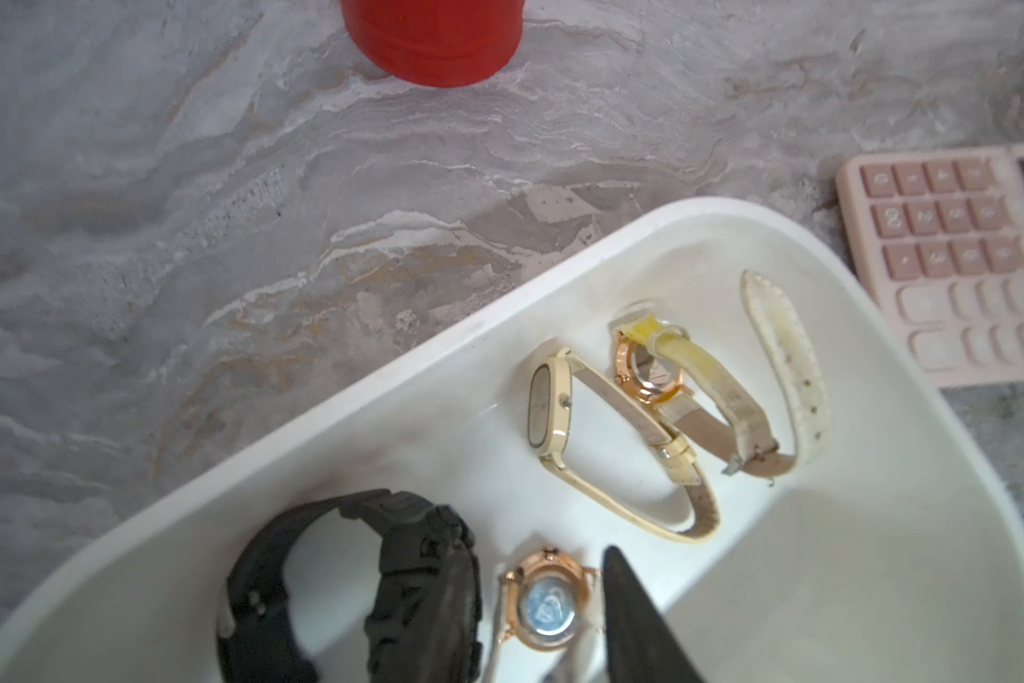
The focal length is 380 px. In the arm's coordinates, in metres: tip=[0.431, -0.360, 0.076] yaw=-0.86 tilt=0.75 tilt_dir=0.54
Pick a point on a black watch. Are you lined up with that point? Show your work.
Black watch: at (355, 591)
Where the gripper would land if it went straight down: (516, 532)
Error right in the picture: about -0.055 m
Error up in the picture: about -0.017 m
Picture right, in the arm's axes = (cos(yaw), sin(yaw)) = (cos(-0.86), sin(-0.86)) = (0.652, -0.758)
Picture up, in the arm's axes = (-sin(yaw), cos(yaw)) = (0.758, 0.652)
Move = error right * picture right + error up * picture up = -0.055 * (0.652, -0.758) + (-0.017) * (0.758, 0.652) = (-0.049, 0.031) m
New position = tip + move = (0.431, -0.360) + (-0.049, 0.031) = (0.382, -0.329) m
Length of the move = sqrt((-0.049)^2 + 0.031^2) = 0.058 m
Lined up (within 0.02 m)? 0.058 >= 0.02, so no
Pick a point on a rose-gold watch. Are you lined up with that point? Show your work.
Rose-gold watch: at (546, 609)
Where the gripper would land if it went straight down: (516, 532)
Error right in the picture: about 0.011 m
Error up in the picture: about -0.024 m
Picture right, in the arm's axes = (cos(yaw), sin(yaw)) = (cos(-0.86), sin(-0.86)) = (0.652, -0.758)
Picture up, in the arm's axes = (-sin(yaw), cos(yaw)) = (0.758, 0.652)
Move = error right * picture right + error up * picture up = 0.011 * (0.652, -0.758) + (-0.024) * (0.758, 0.652) = (-0.011, -0.024) m
New position = tip + move = (0.431, -0.360) + (-0.011, -0.024) = (0.420, -0.384) m
Length of the move = sqrt((-0.011)^2 + (-0.024)^2) = 0.026 m
Lined up (within 0.02 m)? 0.026 >= 0.02, so no
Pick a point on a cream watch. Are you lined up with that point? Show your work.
Cream watch: at (550, 408)
Where the gripper would land if it went straight down: (516, 532)
Error right in the picture: about 0.008 m
Error up in the picture: about 0.040 m
Picture right, in the arm's axes = (cos(yaw), sin(yaw)) = (cos(-0.86), sin(-0.86)) = (0.652, -0.758)
Picture up, in the arm's axes = (-sin(yaw), cos(yaw)) = (0.758, 0.652)
Move = error right * picture right + error up * picture up = 0.008 * (0.652, -0.758) + 0.040 * (0.758, 0.652) = (0.036, 0.020) m
New position = tip + move = (0.431, -0.360) + (0.036, 0.020) = (0.467, -0.340) m
Length of the move = sqrt(0.036^2 + 0.020^2) = 0.041 m
Lined up (within 0.02 m)? 0.041 >= 0.02, so no
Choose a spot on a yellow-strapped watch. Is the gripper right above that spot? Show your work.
Yellow-strapped watch: at (649, 373)
Where the gripper would land if it went straight down: (516, 532)
Error right in the picture: about 0.053 m
Error up in the picture: about 0.056 m
Picture right, in the arm's axes = (cos(yaw), sin(yaw)) = (cos(-0.86), sin(-0.86)) = (0.652, -0.758)
Picture up, in the arm's axes = (-sin(yaw), cos(yaw)) = (0.758, 0.652)
Move = error right * picture right + error up * picture up = 0.053 * (0.652, -0.758) + 0.056 * (0.758, 0.652) = (0.077, -0.004) m
New position = tip + move = (0.431, -0.360) + (0.077, -0.004) = (0.508, -0.364) m
Length of the move = sqrt(0.077^2 + (-0.004)^2) = 0.077 m
Lined up (within 0.02 m)? 0.077 >= 0.02, so no
